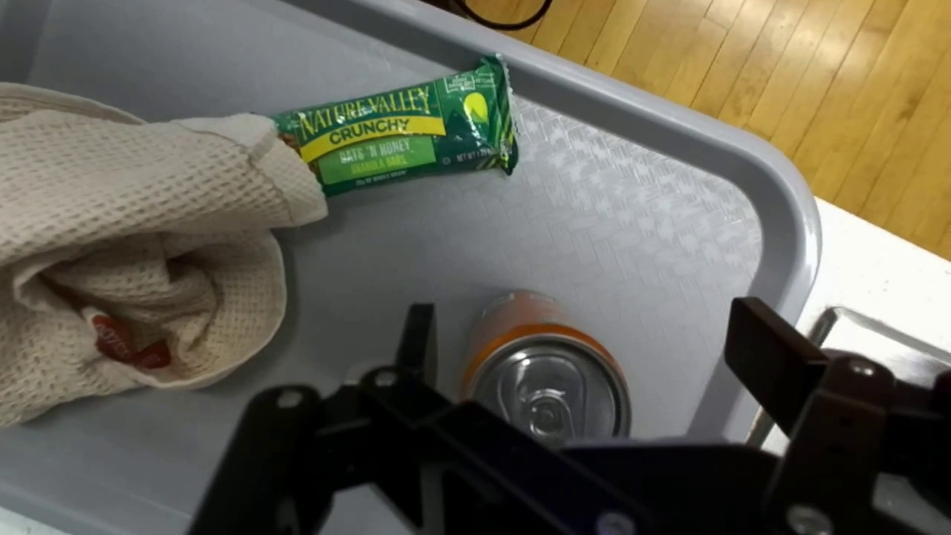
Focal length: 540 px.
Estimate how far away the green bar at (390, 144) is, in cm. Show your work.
Actual span ~ 9.6 cm
Edge pixels: (309, 167), (511, 111)
Span in the image = sqrt((511 - 309)**2 + (167 - 111)**2) = 210 px
Distance from the camera = focal length * actual span / span in the image = 540 * 9.6 / 210 = 24.7 cm
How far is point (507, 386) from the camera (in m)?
0.170
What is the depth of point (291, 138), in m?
0.245
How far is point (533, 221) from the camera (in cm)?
27.0
